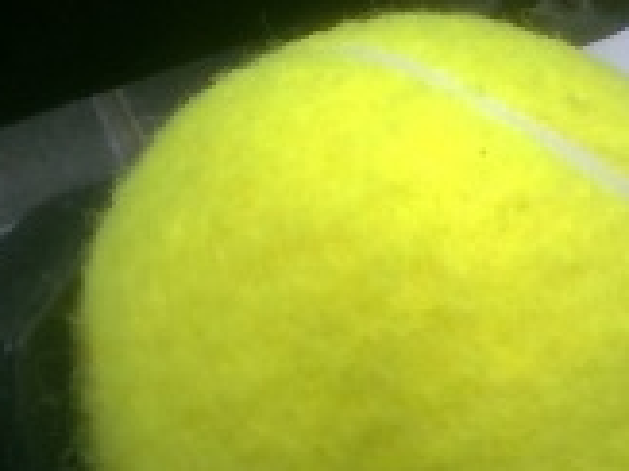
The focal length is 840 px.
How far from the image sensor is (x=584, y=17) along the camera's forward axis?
1.504 metres

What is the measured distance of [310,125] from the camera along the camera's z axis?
0.063 metres

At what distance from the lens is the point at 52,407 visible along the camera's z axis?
0.244 feet

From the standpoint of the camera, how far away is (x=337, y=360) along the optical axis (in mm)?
60

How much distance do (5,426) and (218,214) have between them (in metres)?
0.025

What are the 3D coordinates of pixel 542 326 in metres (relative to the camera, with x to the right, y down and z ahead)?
(0.016, 0.006, 0.059)

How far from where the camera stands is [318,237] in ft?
0.198

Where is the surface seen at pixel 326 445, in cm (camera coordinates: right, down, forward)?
(0.1, 1.5, 6.1)

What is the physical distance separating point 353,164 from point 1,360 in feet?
0.106

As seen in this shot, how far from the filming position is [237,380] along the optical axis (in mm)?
63

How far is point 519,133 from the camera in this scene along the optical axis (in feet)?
0.206

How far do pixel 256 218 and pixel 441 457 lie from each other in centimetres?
2.2

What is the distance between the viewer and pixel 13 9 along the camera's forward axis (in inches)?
41.32

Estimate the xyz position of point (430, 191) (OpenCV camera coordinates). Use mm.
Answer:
(8, -3, 60)

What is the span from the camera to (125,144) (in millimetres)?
1372
